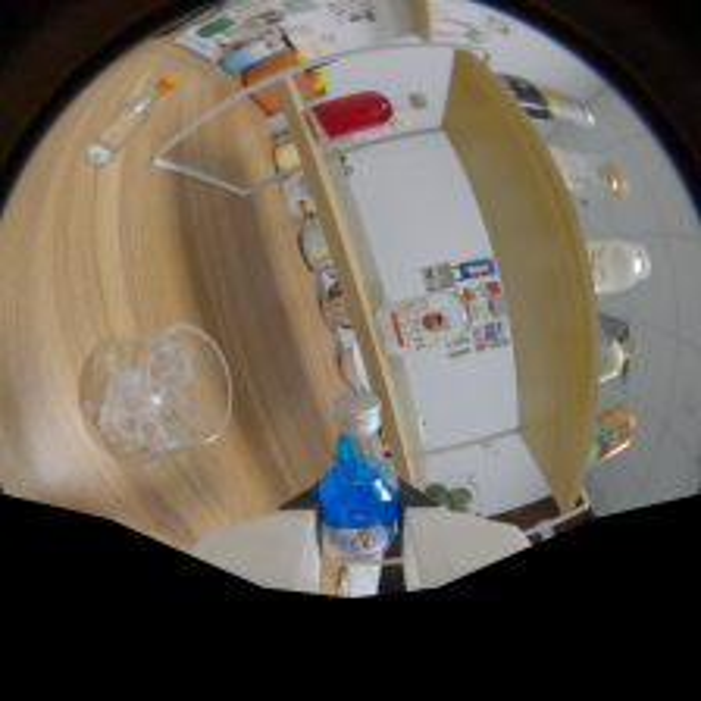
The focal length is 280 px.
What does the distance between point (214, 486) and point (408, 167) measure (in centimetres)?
218.4

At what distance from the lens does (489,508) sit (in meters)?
2.327

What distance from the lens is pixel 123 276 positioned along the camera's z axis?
0.484 ft

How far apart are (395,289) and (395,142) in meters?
1.118

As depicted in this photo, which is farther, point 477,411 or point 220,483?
point 477,411

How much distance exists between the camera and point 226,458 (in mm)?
224

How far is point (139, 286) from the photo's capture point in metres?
0.164

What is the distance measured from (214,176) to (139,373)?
0.315 meters

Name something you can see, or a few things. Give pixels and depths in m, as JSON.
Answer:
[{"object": "blue bottle", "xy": [358, 489], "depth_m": 0.098}]

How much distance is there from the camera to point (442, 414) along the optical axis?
6.965 feet

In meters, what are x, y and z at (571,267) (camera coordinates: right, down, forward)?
(0.164, -0.063, 0.145)

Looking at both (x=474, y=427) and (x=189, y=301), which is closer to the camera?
(x=189, y=301)

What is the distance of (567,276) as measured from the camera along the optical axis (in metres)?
0.154

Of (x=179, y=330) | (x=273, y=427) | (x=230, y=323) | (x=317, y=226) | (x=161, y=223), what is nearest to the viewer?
(x=179, y=330)

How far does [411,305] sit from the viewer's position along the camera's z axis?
0.184 metres

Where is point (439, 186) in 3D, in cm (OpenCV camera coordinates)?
(66.0, -123.6, 167.9)

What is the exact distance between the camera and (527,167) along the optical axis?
0.142 m

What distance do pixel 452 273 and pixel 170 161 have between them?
1929 millimetres
